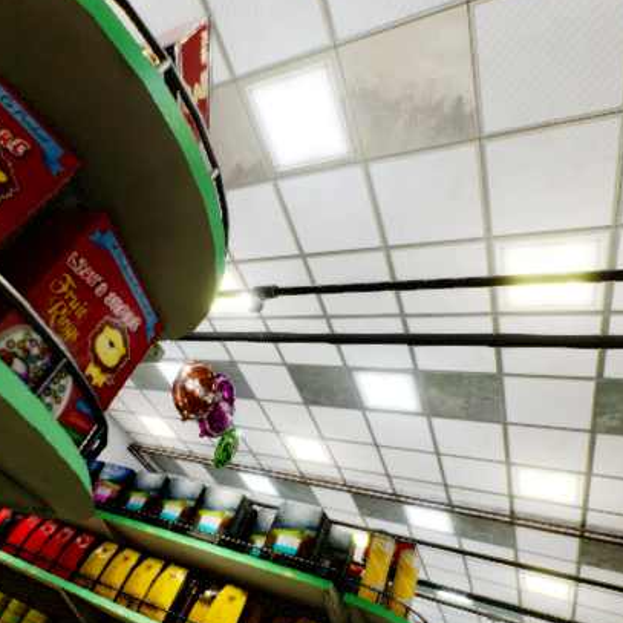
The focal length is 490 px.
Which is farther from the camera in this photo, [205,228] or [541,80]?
[541,80]

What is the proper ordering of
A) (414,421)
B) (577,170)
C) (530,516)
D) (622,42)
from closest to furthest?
(622,42), (577,170), (414,421), (530,516)

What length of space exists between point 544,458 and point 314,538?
14.1 ft

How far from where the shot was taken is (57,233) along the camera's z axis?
93 cm

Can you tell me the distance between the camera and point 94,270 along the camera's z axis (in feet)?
3.08

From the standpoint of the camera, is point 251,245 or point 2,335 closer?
point 2,335

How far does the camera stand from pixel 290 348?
6.49m

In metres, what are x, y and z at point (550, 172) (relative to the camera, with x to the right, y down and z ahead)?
(1.71, -0.98, 4.04)

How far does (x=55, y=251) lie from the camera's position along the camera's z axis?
2.89 ft

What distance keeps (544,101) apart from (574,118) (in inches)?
9.3

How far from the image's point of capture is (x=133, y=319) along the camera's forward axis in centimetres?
106

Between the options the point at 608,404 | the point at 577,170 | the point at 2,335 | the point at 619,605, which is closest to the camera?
the point at 2,335

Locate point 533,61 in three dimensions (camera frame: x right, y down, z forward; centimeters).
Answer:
(138, -156, 361)

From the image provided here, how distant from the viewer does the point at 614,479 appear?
6.21 metres

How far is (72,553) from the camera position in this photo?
3612 mm

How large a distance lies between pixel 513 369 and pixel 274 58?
12.5 ft

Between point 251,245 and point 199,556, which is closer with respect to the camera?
point 199,556

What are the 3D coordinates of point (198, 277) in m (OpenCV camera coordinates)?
(-0.29, -0.08, 1.21)

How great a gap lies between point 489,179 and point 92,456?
3.89m

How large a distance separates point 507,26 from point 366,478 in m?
6.67

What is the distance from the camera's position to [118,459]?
10.5 metres

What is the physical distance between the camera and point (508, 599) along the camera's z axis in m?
9.84

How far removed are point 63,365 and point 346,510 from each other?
31.7 feet
